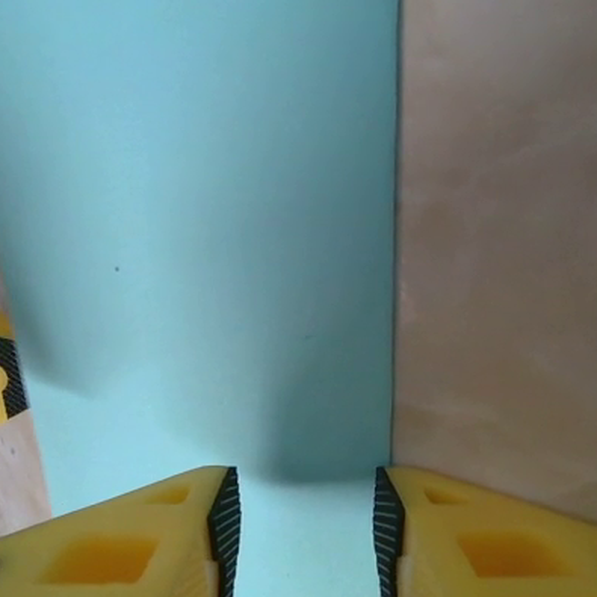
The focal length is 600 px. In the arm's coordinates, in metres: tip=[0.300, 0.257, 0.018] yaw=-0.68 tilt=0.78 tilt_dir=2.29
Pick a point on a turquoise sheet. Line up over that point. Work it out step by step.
Turquoise sheet: at (176, 65)
Going straight down, the gripper lands at: (342, 470)
Offset right in the picture ≈ -0.032 m
Offset up in the picture ≈ 0.064 m
Picture right, in the arm's axes = (cos(yaw), sin(yaw)) = (cos(-0.68), sin(-0.68)) = (0.778, -0.629)
Picture up, in the arm's axes = (-sin(yaw), cos(yaw)) = (0.629, 0.778)
Move = offset right * picture right + offset up * picture up = -0.032 * (0.778, -0.629) + 0.064 * (0.629, 0.778) = (0.015, 0.070) m
New position = tip + move = (0.300, 0.257) + (0.015, 0.070) = (0.315, 0.327) m
Length of the move = sqrt(0.015^2 + 0.070^2) = 0.072 m
Already lined up (within 0.02 m)? 0.072 >= 0.02, so no
